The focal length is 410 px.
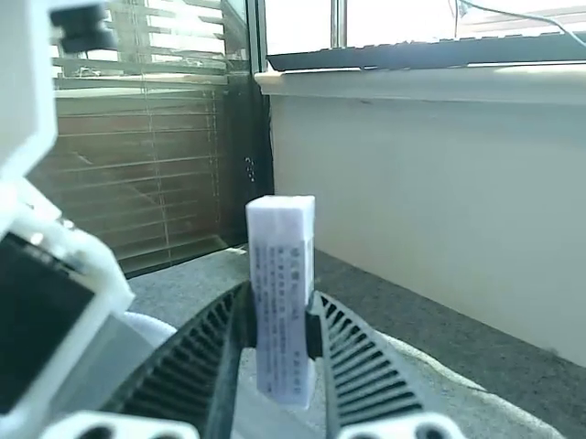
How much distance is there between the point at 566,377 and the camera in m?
0.364

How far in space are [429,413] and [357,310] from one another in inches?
15.82

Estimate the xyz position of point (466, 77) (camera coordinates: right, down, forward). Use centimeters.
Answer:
(14.2, -12.5, 36.1)

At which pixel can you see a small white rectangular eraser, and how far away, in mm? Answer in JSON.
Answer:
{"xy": [282, 293], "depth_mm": 119}

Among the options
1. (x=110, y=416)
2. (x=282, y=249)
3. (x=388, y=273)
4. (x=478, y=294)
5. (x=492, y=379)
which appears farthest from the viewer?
(x=388, y=273)

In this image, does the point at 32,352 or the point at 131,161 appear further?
the point at 131,161

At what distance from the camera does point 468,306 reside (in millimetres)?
453

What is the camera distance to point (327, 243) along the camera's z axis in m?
0.616

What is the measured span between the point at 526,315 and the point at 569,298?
4.7cm

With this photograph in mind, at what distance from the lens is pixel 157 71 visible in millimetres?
567

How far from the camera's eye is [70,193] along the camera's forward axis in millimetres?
542

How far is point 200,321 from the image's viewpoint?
0.354 ft

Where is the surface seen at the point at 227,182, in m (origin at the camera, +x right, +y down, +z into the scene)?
(-0.121, -0.060, 0.653)

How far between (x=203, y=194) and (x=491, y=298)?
424 mm

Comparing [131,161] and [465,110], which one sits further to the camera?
[131,161]

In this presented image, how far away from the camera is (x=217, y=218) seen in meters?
0.659

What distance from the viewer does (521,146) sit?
36.8 cm

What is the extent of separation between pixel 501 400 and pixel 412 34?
27.48 inches
